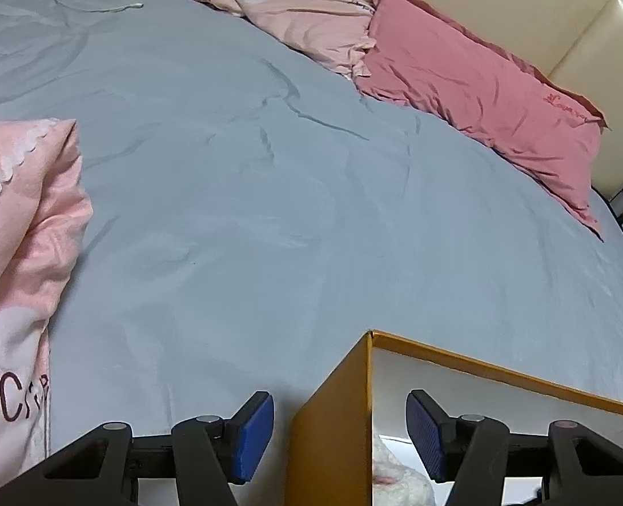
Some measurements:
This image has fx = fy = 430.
Operator: Give the depth of the cream headboard at pixel <597, 43> relative to the camera. Give it in metres.
Robot: 0.869
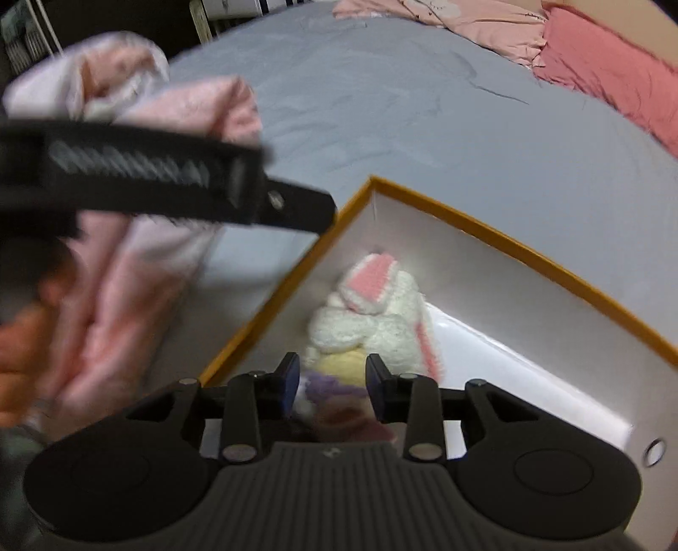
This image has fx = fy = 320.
Operator: Give the depth of the spot at pixel <209, 358> relative to the camera. Give it in metres.
Robot: 0.258
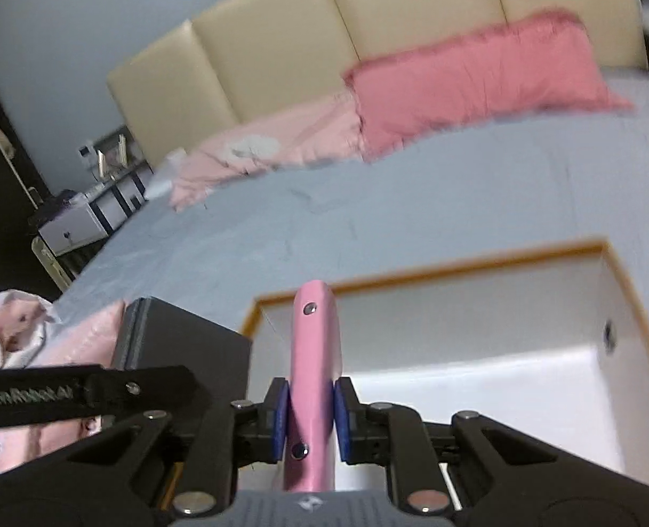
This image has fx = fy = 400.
Operator: Give the depth of the flat pink case at pixel <313, 386> relative to the camera. Give it in metres.
Robot: 0.131
